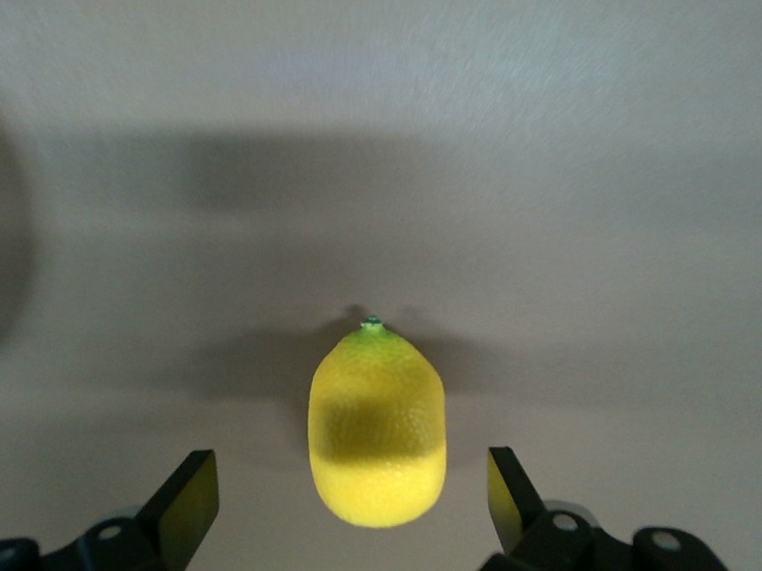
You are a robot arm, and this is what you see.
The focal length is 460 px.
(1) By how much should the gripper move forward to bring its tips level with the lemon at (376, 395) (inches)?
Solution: 0.4
